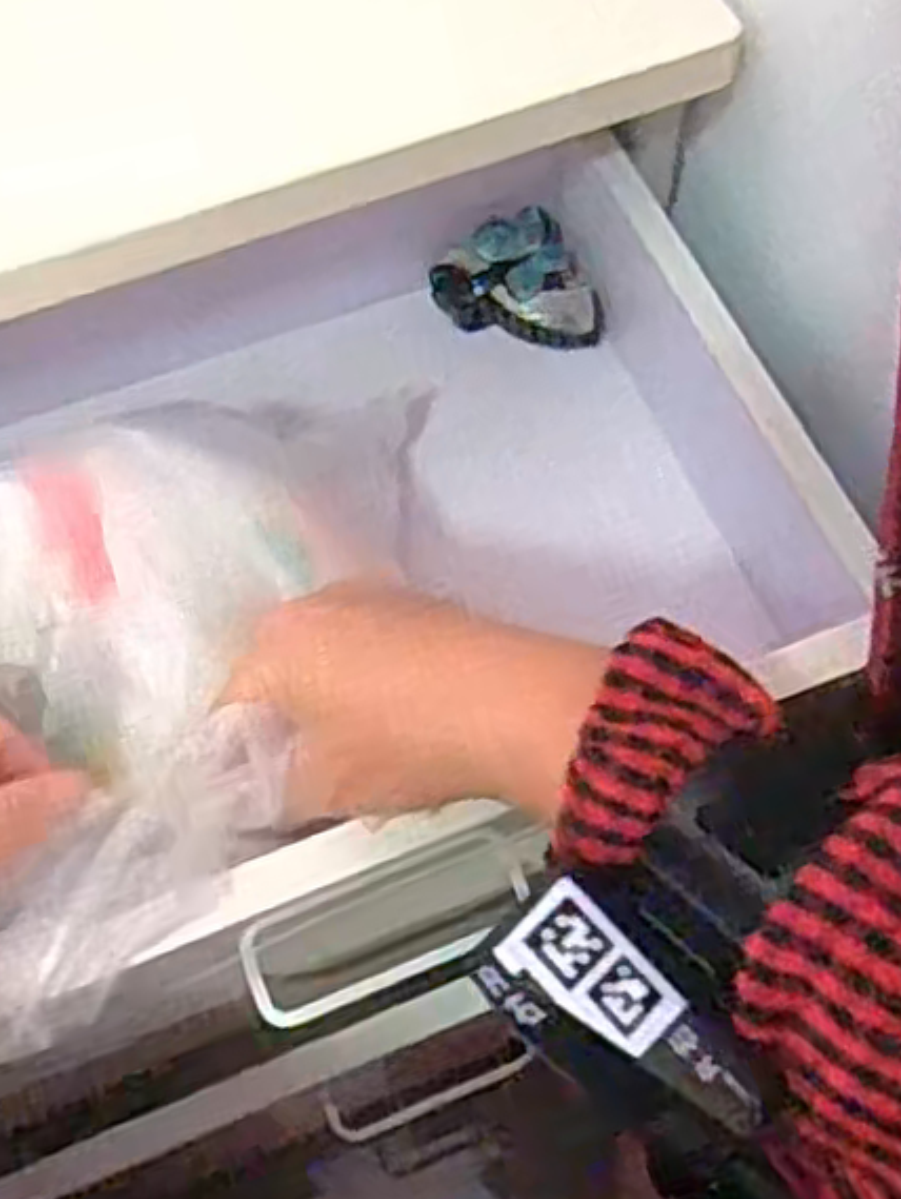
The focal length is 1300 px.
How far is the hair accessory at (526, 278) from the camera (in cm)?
59.4
